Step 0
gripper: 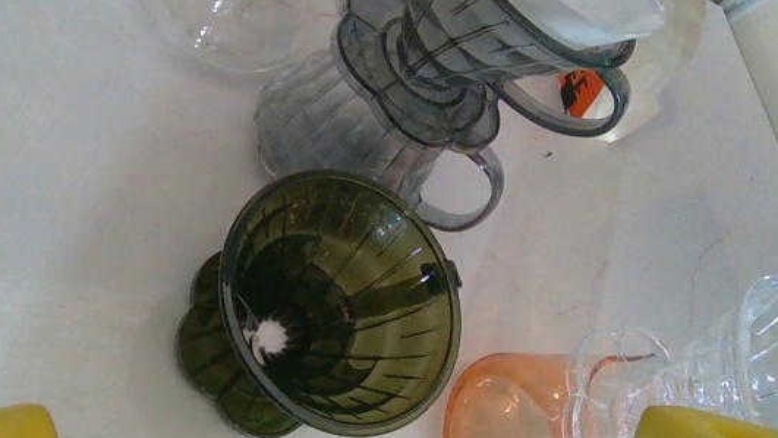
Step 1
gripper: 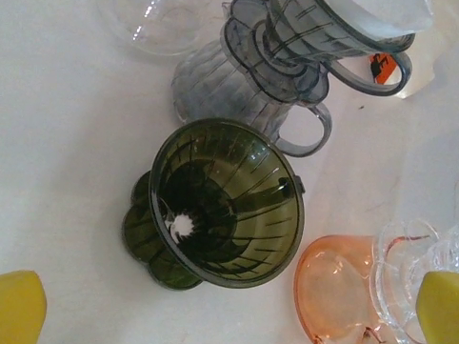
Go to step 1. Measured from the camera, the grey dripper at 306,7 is 0.196 metres away.
